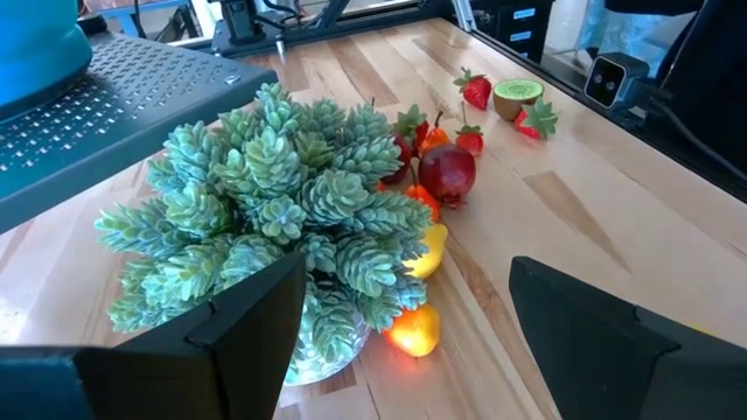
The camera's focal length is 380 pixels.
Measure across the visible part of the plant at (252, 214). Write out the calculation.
Physical size ~ 13.3 cm
Opposite edges: (147, 200), (420, 238)
Apparent size = sqrt((420 - 147)**2 + (238 - 200)**2) = 276 px
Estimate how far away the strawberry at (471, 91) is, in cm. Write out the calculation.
Physical size ~ 3.3 cm
Opposite edges: (467, 101), (480, 75)
Apparent size = sqrt((480 - 467)**2 + (101 - 75)**2) = 29 px
Depth = focal length * physical size / apparent size = 380 * 3.3 / 29 = 43.2 cm
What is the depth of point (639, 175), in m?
0.34
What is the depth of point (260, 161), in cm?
13.6
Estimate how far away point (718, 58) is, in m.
0.34
